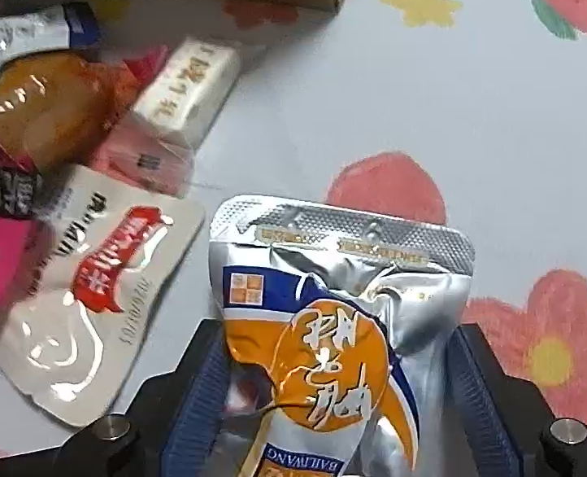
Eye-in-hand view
**Question:** What's the depth of point (452,408) in this frame in m? Tell me briefly.
**Answer:** Approximately 0.116 metres.

**Question:** What's the depth of point (108,133) in this frame in m? Tell me briefly.
**Answer:** Approximately 0.166 metres.

**Question:** What's the depth of point (544,291) in this frame in m? Tell me briefly.
**Answer:** Approximately 0.127 metres.

**Question:** What's the depth of point (344,112) in this frame in m? Tell me briefly.
**Answer:** Approximately 0.162 metres.

**Question:** What's the depth of point (192,427) in this frame in m? Tell me briefly.
**Answer:** Approximately 0.087 metres.

